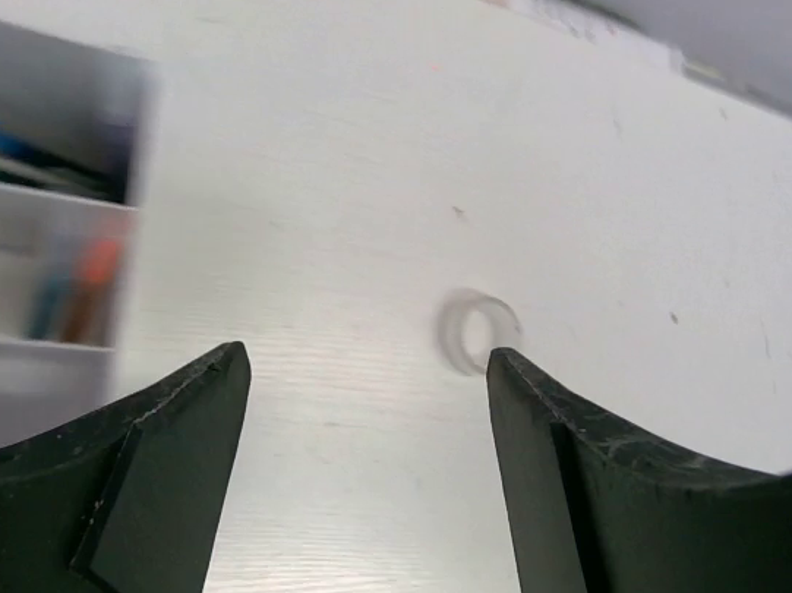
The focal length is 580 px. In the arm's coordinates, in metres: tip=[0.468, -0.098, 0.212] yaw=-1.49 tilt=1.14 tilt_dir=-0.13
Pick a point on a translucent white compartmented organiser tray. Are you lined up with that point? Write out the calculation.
Translucent white compartmented organiser tray: pixel (69, 98)
Spot straight below the gripper: (237, 388)
Offset right in the picture ≈ -0.085 m
Offset up in the picture ≈ 0.100 m
Picture right, in the arm's axes = (cos(yaw), sin(yaw)) = (cos(-1.49), sin(-1.49)) = (0.081, -0.997)
Picture up, in the arm's axes = (-sin(yaw), cos(yaw)) = (0.997, 0.081)
Move = offset right · picture right + offset up · picture up = -0.085 · (0.081, -0.997) + 0.100 · (0.997, 0.081) = (0.093, 0.093) m
Target = tip + move = (0.468, -0.098) + (0.093, 0.093) = (0.561, -0.005) m
Distance to move = √(0.093² + 0.093²) = 0.132 m
Lined up (within 0.02 m)? 0.132 ≥ 0.02, so no
